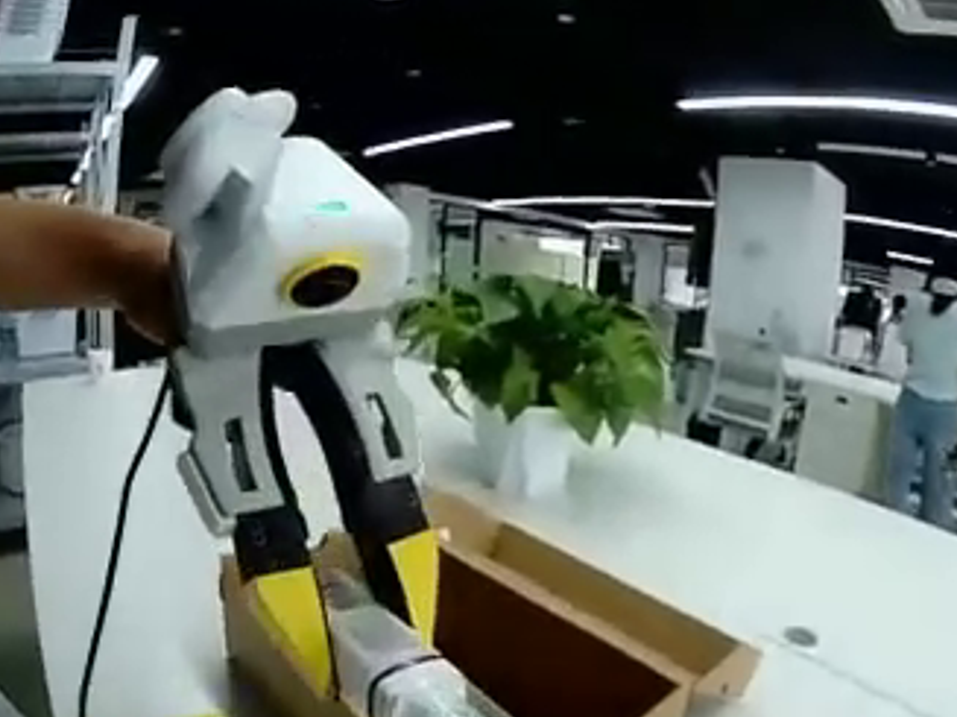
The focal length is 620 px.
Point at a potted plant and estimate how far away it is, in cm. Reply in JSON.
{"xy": [560, 364], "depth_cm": 76.3}
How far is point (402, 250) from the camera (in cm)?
19.1
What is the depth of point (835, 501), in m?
0.885
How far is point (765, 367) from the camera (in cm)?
302.7
